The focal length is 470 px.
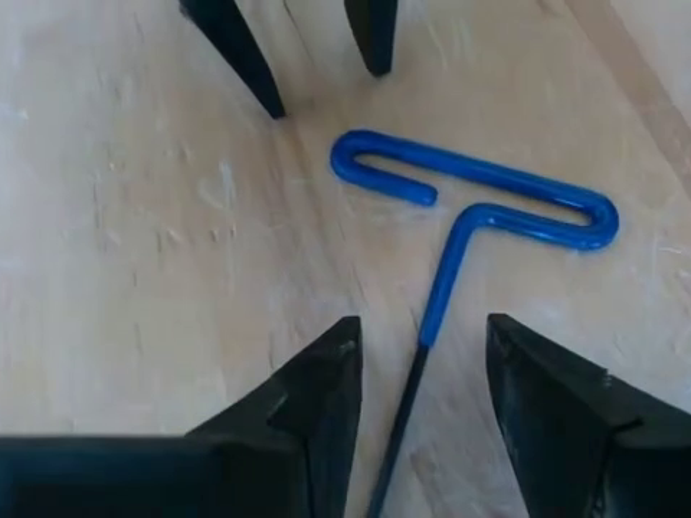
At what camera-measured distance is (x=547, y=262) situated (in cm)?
11.9

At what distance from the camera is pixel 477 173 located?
0.420ft

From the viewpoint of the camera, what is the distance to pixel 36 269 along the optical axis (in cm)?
13.6

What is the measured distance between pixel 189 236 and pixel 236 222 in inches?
0.54

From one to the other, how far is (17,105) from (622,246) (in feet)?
0.621

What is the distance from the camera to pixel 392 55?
0.134 m

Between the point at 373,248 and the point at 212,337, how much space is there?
4.8cm

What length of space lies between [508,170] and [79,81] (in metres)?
0.141

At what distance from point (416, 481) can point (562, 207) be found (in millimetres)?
80

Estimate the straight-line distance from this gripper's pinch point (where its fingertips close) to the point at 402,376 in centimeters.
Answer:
1.3

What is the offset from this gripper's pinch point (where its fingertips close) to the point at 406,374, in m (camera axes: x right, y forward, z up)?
(-0.003, 0.005, -0.011)

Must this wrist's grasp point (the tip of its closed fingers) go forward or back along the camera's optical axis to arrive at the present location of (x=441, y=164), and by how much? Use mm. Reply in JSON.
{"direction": "forward", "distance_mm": 22}

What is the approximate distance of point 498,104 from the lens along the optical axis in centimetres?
13.7

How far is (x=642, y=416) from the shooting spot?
58 mm

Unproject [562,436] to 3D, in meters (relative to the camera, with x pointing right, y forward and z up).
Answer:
(0.033, 0.069, -0.027)

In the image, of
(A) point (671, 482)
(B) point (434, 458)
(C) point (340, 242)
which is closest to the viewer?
(A) point (671, 482)

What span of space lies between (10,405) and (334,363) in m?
0.095

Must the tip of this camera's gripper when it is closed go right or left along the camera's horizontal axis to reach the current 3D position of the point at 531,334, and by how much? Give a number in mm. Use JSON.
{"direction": "right", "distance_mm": 18}

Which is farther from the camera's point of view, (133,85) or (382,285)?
(133,85)

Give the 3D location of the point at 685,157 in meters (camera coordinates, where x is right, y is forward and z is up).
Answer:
(0.096, 0.124, 0.029)

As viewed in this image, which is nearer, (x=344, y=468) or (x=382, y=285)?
(x=344, y=468)

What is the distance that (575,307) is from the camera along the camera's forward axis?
114mm

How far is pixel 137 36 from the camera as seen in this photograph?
0.535 ft

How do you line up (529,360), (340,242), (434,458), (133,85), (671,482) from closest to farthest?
1. (671,482)
2. (529,360)
3. (434,458)
4. (340,242)
5. (133,85)

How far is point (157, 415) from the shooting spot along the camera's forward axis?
118 millimetres

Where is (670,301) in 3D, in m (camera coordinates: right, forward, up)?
(0.082, 0.111, -0.011)

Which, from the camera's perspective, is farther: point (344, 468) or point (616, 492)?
point (344, 468)
